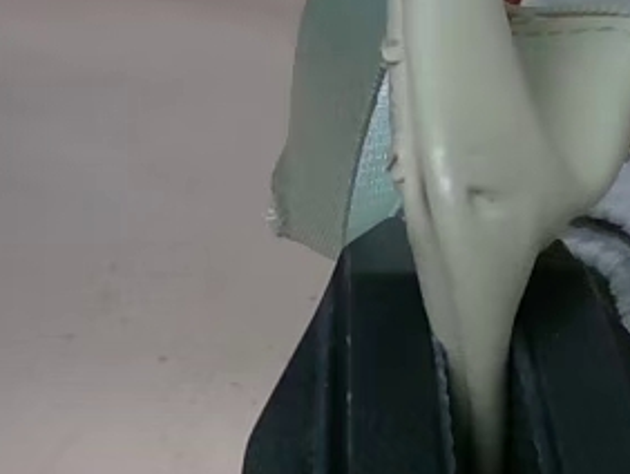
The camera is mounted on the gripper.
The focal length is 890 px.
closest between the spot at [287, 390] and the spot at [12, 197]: the spot at [287, 390]
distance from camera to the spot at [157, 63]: 27.8 cm
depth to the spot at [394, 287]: 7.1 cm
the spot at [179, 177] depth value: 25.1 cm
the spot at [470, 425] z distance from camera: 6.8 cm
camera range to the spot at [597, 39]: 8.3 cm
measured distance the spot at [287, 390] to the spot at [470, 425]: 1.4 cm
